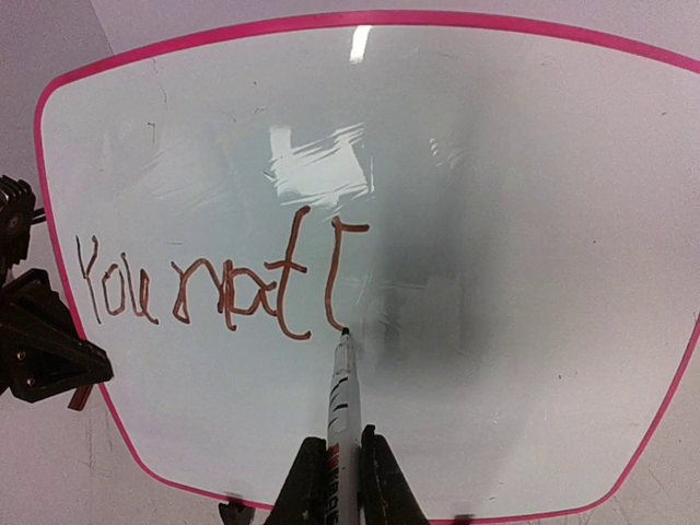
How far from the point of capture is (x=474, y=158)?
0.411 feet

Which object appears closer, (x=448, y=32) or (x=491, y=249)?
(x=448, y=32)

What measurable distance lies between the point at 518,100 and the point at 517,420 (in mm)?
147

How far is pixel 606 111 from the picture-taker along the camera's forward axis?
0.109 metres

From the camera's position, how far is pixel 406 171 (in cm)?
13.1

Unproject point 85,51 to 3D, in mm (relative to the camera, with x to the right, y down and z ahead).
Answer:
(-483, -401, 518)

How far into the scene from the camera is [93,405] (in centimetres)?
30.1

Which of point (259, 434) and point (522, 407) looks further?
point (259, 434)

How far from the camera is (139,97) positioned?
13.2 centimetres

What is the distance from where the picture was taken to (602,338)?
0.143m

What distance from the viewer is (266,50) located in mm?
120

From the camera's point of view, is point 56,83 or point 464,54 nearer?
point 464,54

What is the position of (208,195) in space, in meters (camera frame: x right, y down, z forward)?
(-0.054, -0.028, 0.145)

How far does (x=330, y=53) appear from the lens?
118 mm

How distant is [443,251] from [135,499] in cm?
31.9

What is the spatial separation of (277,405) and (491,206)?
0.137 meters

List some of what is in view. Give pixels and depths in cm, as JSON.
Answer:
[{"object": "marker", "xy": [340, 383], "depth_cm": 11.9}]

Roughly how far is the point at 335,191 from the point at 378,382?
8.7 centimetres
